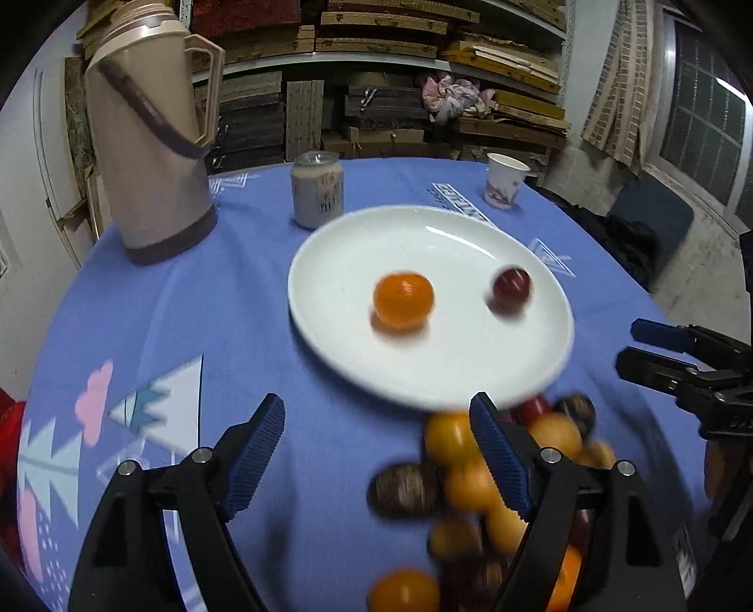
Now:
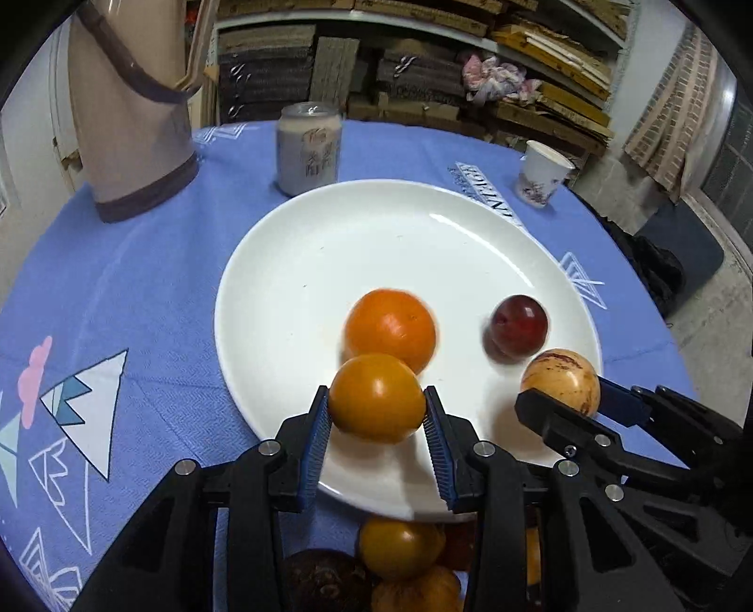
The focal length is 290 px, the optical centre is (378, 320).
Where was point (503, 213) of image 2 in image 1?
[478, 218]
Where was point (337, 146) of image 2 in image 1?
[342, 185]
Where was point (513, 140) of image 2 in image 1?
[479, 151]
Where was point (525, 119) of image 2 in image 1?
[487, 129]
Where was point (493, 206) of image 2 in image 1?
[469, 214]
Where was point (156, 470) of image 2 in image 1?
hidden
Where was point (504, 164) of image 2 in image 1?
[474, 176]
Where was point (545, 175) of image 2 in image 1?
[507, 180]
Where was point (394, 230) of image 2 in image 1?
[398, 244]
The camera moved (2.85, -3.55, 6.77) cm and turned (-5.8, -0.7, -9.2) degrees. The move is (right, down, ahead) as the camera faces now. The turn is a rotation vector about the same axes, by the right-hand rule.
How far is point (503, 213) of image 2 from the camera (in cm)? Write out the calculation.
Same point in image 1: (478, 218)
Lens distortion: too large to triangulate
Depth ≈ 31.3 cm
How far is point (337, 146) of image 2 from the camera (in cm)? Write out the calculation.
Same point in image 1: (342, 185)
Lens distortion: too large to triangulate
Depth ≈ 23.9 cm
